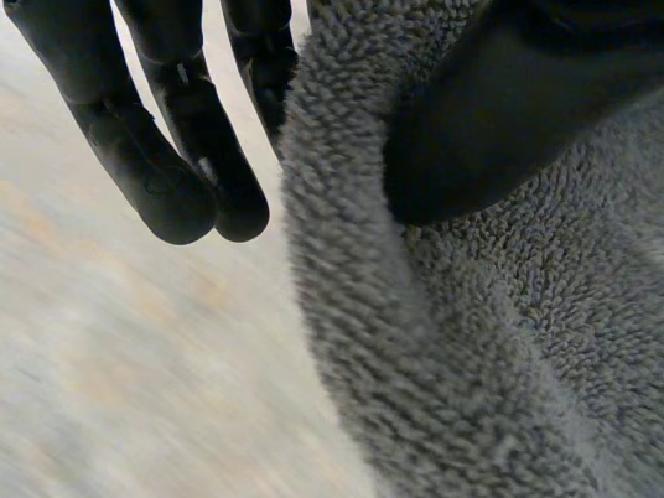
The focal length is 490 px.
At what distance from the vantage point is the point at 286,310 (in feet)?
1.636

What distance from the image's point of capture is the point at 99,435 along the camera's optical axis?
1.571ft

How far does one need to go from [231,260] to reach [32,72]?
0.328m

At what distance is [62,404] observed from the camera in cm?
48.4

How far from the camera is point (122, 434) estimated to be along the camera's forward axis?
1.571 feet

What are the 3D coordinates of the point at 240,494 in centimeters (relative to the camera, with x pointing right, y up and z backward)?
(-8.8, -23.8, -46.9)

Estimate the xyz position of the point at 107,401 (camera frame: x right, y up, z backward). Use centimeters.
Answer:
(-22.7, -15.5, -48.4)

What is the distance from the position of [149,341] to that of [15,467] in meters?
0.180

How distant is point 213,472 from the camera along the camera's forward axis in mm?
472

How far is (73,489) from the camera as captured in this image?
0.470 m

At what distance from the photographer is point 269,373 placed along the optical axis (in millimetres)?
487

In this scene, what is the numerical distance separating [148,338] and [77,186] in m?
0.187

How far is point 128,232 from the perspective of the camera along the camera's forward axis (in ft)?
1.683

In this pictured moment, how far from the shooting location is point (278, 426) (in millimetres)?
479

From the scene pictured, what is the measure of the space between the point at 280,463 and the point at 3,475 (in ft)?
0.913

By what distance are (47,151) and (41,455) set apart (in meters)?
0.322

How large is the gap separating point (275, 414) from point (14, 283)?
0.312m

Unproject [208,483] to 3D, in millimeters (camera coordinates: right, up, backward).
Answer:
(-120, -229, -470)
